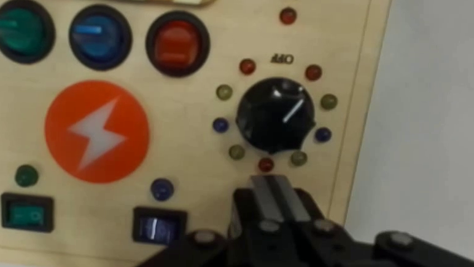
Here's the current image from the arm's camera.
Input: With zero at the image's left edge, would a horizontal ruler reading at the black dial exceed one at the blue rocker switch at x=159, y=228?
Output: yes
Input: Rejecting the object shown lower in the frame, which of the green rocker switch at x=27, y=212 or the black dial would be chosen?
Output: the black dial
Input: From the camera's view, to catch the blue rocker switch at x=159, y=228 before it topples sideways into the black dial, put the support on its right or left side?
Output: right
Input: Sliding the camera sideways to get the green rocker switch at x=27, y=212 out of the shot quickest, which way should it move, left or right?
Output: right
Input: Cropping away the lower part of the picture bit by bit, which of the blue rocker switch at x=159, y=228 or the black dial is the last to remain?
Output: the black dial
